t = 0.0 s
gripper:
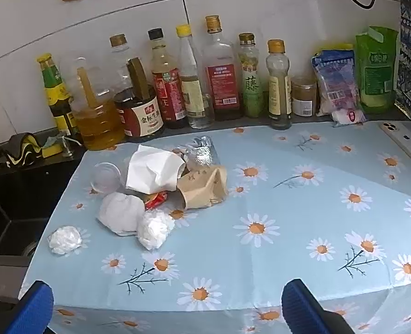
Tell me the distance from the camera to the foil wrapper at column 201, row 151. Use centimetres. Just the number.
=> 46.8
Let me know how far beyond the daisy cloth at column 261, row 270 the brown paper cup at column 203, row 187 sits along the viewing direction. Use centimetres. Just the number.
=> 6.3
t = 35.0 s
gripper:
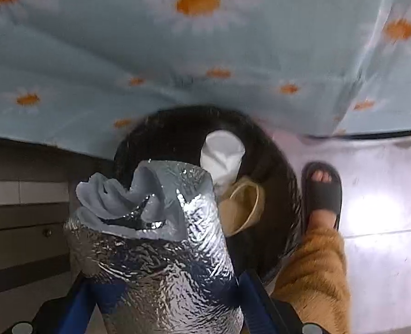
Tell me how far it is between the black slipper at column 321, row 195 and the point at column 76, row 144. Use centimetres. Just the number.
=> 65.3
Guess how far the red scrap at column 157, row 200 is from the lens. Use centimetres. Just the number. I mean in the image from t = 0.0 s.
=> 47.4
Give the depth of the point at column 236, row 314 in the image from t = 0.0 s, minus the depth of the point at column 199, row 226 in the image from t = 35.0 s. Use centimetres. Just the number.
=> 24.0
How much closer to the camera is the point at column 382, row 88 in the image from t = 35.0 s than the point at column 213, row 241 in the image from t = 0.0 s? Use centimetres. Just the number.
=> 16.9
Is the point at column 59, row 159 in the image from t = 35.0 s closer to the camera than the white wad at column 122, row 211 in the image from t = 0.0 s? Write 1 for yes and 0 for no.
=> 0
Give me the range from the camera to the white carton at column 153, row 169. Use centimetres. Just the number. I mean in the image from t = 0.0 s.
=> 45.2
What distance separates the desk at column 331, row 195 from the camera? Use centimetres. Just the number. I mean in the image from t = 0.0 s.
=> 45.0
